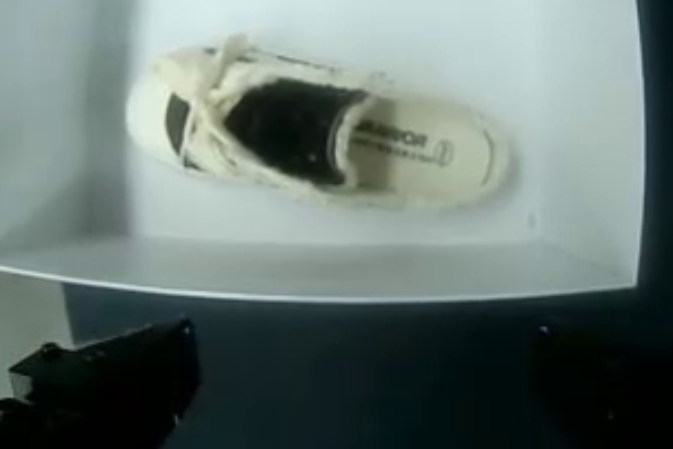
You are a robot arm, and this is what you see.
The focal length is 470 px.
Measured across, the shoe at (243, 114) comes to 7 centimetres.
